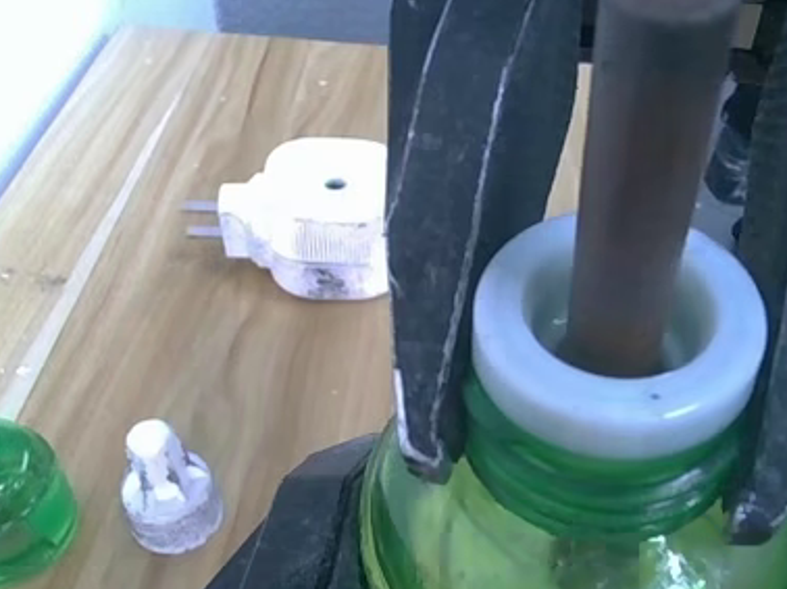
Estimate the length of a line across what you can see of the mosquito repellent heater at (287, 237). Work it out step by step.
Actual span ≈ 5.8 cm
Edge pixels: (286, 145), (289, 290)
Apparent span = sqrt((289 - 286)^2 + (290 - 145)^2) = 145 px
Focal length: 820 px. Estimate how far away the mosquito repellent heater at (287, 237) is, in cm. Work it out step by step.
Depth = focal length * actual span / apparent span = 820 * 5.8 / 145 = 32.8 cm
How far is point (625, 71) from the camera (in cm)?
4.9
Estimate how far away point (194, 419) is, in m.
0.280
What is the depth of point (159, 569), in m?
0.242
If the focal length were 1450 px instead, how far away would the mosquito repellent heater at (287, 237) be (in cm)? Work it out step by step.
Depth = focal length * actual span / apparent span = 1450 * 5.8 / 145 = 58.0 cm
